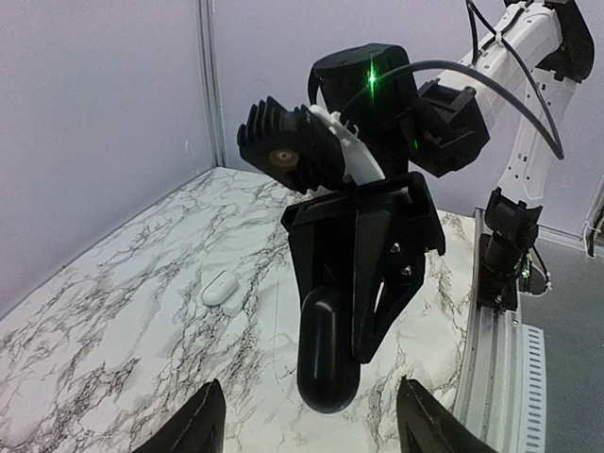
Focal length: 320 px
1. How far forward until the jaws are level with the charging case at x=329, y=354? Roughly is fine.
4 centimetres
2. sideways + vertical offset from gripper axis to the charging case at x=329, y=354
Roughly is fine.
1 centimetre right and 2 centimetres down
